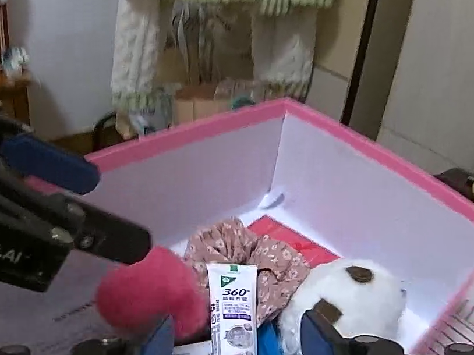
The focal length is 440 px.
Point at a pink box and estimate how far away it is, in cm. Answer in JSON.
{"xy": [278, 160], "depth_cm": 38.1}
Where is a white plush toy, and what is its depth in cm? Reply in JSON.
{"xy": [365, 302], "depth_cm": 24.1}
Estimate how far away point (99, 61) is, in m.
1.489
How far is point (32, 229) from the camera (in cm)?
10.9
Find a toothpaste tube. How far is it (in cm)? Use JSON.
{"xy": [233, 284], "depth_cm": 26.8}
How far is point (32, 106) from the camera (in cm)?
142.0
